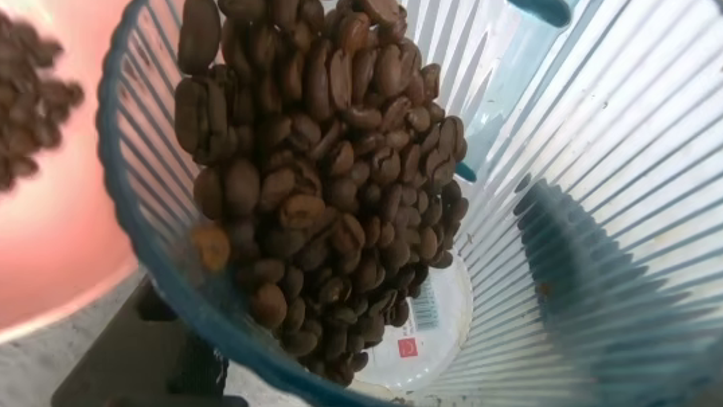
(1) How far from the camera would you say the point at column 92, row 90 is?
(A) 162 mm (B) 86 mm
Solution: A
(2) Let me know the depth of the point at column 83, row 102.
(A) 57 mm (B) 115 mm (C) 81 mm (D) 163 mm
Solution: D
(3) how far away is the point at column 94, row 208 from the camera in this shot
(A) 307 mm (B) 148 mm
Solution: B
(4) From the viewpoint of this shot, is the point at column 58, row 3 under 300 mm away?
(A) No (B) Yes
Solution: B
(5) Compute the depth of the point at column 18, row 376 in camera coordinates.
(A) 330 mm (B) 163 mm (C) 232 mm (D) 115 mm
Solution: B
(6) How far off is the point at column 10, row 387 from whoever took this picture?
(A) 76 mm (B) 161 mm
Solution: B
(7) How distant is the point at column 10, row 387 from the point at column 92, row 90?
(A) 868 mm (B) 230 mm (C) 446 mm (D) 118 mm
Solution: D
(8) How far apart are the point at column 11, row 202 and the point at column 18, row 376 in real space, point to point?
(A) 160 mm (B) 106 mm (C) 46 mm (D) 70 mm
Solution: D
